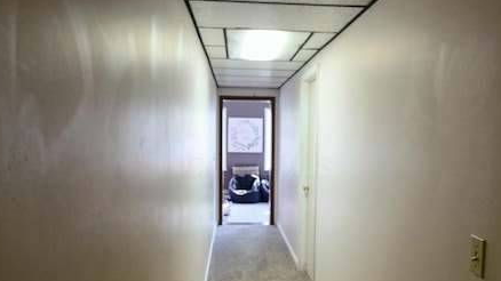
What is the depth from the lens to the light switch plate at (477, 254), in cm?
104.0
